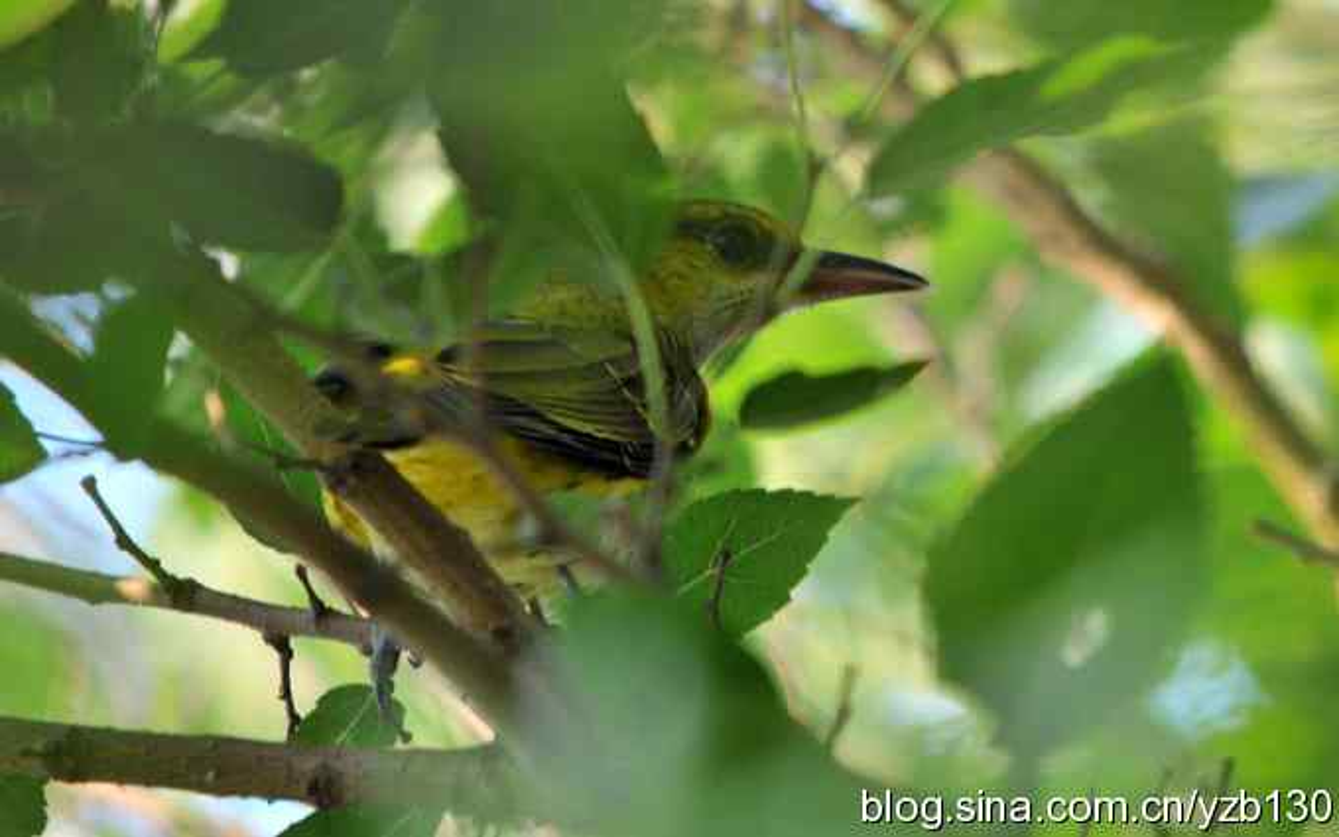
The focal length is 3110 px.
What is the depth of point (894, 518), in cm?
74.8
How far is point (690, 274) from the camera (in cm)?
88.9
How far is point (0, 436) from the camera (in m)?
0.455
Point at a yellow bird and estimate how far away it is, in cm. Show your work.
Location: (585, 379)
Edges: (331, 520), (875, 260)
Apparent size = sqrt((875 - 331)^2 + (520 - 260)^2) = 603 px
Real size: about 12.7 cm
Depth = focal length * real size / apparent size = 3110 * 12.7 / 603 = 65.5 cm
